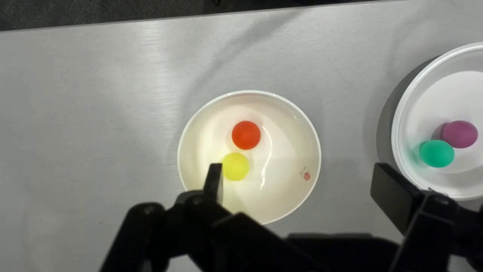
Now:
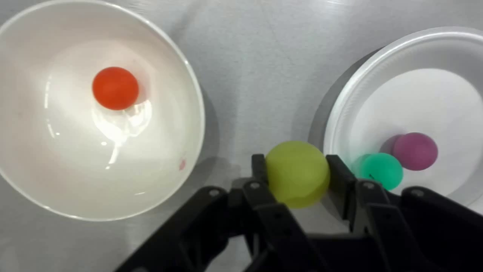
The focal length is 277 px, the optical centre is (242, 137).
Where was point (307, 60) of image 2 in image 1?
[366, 85]
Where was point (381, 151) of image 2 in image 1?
[433, 137]
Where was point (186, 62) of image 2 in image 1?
[301, 114]
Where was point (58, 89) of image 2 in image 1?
[206, 143]
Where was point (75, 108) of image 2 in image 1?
[217, 152]
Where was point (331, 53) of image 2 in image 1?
[383, 77]
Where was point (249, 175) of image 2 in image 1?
[337, 173]
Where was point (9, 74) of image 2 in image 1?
[189, 143]
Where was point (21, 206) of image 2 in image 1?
hidden
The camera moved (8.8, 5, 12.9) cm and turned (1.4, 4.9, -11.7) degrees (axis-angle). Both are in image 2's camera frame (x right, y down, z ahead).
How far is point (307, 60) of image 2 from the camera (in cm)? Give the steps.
Match in image 1: (366, 85)
Lens distortion: small
Without the rotation = (366, 85) rotated by (-1.4, -4.9, 11.7) degrees = (345, 116)
Disparity in y = 116 - 60 = 56 px
Pixels from centre = 116 - 137 = -21 px
Depth = (focal length * move down - pixels from centre * move ahead) / disparity = (277 * 5 - (-21) * 12.9) / 56 = (1385 - (-270.9)) / 56 = 1655.9 / 56 = 29.6 cm
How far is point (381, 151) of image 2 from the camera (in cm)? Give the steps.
Match in image 1: (433, 137)
Lens distortion: small
Without the rotation = (433, 137) rotated by (-1.4, -4.9, 11.7) degrees = (396, 178)
Disparity in y = 178 - 151 = 27 px
Pixels from centre = 178 - 137 = 41 px
Depth = (focal length * move down - pixels from centre * move ahead) / disparity = (277 * 5 - 41 * 12.9) / 27 = (1385 - 528.9) / 27 = 856.1 / 27 = 31.7 cm
